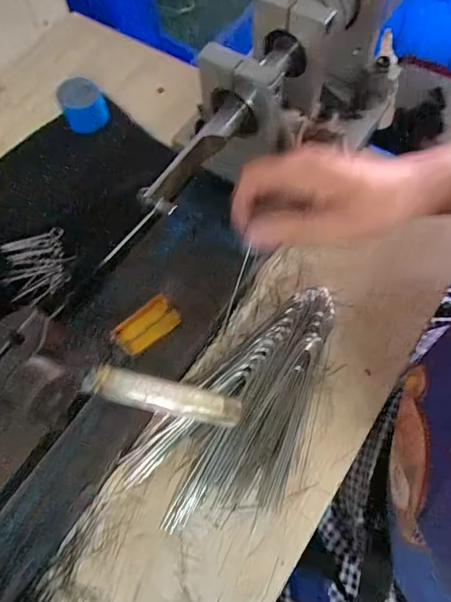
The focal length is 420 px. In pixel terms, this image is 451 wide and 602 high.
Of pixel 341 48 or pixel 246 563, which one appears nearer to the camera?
pixel 246 563

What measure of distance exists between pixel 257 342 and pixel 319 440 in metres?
0.099

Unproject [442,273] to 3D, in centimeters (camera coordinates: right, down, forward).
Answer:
(20.7, -2.6, 39.9)

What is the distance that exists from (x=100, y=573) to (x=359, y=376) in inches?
10.56

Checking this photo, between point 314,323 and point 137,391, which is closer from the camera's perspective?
point 137,391

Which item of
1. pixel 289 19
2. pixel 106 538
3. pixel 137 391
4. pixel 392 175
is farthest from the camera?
pixel 106 538

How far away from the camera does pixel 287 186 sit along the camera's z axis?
0.252 meters

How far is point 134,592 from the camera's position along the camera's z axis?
1.049 feet

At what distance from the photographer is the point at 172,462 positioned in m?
0.353

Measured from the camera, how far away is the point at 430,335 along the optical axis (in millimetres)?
426

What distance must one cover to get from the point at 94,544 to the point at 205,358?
17.5 cm

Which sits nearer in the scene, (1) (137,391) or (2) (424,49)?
(1) (137,391)

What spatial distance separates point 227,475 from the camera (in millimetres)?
344

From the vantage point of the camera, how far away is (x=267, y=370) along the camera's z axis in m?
0.357

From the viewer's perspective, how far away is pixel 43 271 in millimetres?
403

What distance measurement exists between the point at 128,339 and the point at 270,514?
182mm

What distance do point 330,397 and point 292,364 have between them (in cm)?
4.9

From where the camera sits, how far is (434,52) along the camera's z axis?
73.8 cm

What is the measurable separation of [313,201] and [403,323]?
0.199 metres

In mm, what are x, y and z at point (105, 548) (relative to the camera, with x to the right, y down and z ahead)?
(-96, 198, 334)

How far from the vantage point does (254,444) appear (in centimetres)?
34.9

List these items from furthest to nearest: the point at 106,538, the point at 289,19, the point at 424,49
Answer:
the point at 424,49 → the point at 106,538 → the point at 289,19

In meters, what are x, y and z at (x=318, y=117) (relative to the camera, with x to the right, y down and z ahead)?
(0.079, -0.156, 0.356)
